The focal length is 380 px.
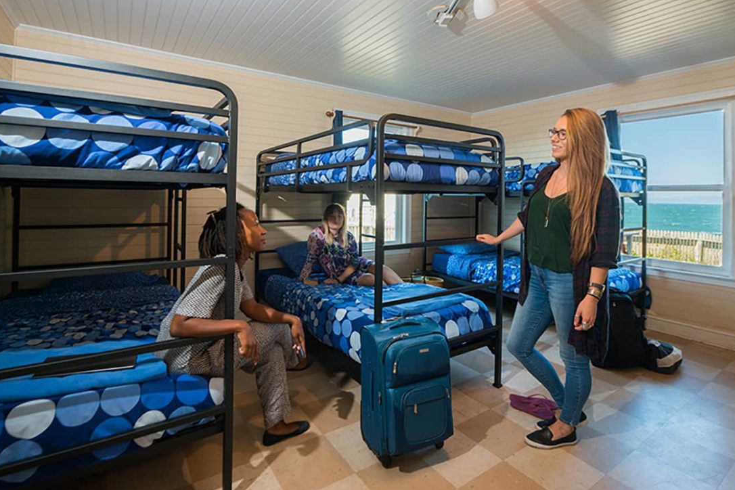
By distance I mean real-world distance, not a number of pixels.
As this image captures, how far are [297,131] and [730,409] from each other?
4392mm

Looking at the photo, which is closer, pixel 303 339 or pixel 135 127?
pixel 135 127

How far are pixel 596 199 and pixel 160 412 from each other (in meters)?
2.15

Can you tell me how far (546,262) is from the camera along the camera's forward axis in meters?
1.98

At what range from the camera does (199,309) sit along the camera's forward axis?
5.26 ft

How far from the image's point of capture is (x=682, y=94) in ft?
12.9

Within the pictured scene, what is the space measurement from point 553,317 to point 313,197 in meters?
3.20

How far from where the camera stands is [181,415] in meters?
1.57

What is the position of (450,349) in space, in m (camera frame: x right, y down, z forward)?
(0.55, 0.69, 2.55)

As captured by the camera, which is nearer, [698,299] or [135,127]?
[135,127]

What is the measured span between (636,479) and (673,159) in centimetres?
366

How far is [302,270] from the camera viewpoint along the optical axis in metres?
3.55

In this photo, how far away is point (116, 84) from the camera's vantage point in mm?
3368

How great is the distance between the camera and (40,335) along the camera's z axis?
2.08 metres

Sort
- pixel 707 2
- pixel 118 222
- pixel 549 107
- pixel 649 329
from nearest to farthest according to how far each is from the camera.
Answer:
pixel 707 2 < pixel 118 222 < pixel 649 329 < pixel 549 107

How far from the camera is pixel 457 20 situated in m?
2.91

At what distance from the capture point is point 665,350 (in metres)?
3.20

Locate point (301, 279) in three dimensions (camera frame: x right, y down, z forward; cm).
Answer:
(-62, 31, 347)

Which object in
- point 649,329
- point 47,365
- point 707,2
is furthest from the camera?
point 649,329

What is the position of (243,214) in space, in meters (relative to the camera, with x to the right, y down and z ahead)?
(-0.65, -0.16, 1.94)

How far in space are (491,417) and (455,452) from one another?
45cm

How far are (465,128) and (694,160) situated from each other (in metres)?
3.18
